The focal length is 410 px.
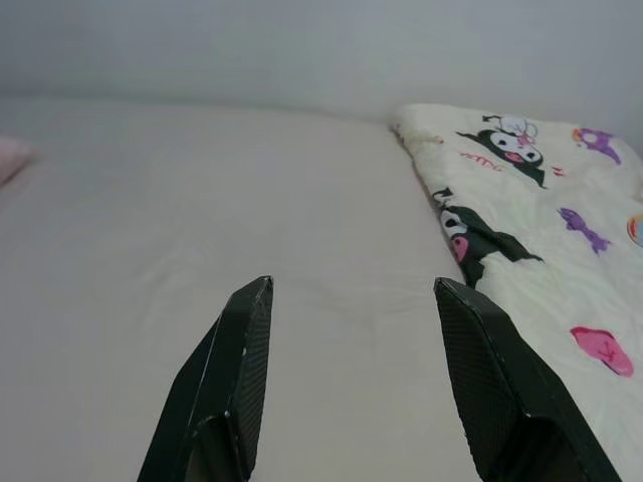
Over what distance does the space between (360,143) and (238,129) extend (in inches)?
10.15

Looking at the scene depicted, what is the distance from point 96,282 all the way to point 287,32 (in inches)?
25.97

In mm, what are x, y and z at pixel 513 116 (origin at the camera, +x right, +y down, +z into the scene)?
(470, -300, 1003)

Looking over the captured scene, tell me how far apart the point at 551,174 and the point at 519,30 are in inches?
13.49

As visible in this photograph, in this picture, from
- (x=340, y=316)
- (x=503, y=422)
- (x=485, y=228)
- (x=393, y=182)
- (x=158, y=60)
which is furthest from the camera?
(x=158, y=60)

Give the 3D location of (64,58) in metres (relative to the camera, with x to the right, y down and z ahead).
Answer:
(-0.561, -0.397, 0.899)

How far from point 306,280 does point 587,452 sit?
48.9 cm

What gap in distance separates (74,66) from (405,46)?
0.739 m

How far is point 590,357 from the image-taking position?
48.2 cm

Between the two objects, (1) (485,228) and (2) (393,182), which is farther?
(2) (393,182)

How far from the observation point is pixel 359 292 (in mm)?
539

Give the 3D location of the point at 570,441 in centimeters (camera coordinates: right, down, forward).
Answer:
(3.8, 3.0, 6.2)

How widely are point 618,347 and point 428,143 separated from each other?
0.488 metres

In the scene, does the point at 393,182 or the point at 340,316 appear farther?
the point at 393,182

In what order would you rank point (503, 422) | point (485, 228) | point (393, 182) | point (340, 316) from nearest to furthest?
point (503, 422), point (340, 316), point (485, 228), point (393, 182)

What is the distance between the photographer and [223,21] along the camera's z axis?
0.868 m

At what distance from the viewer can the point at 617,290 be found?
1.996 ft

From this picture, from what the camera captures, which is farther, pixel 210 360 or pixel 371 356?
pixel 371 356

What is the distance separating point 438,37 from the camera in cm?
92.2

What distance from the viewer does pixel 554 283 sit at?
1.882 ft

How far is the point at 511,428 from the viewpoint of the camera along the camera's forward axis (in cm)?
6.9

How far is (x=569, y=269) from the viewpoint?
61.2 centimetres

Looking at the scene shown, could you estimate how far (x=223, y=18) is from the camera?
865mm
